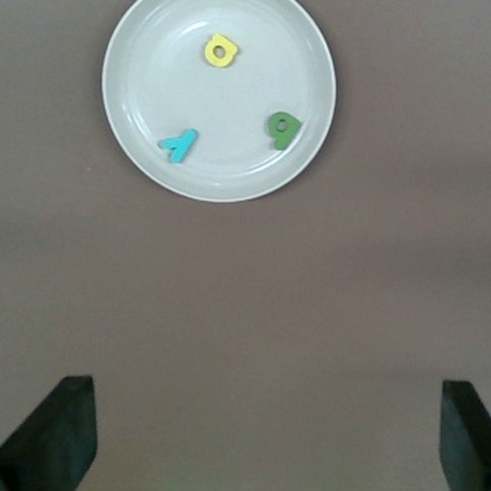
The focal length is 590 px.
What left-right and up-down translation of the end effector aligns it with the teal letter near (180, 145), leaving depth alone? Roughly is fine. -> 105 mm to the left and 47 mm up
depth of the teal letter near (180, 145)
Roughly is fine. -> ~530 mm
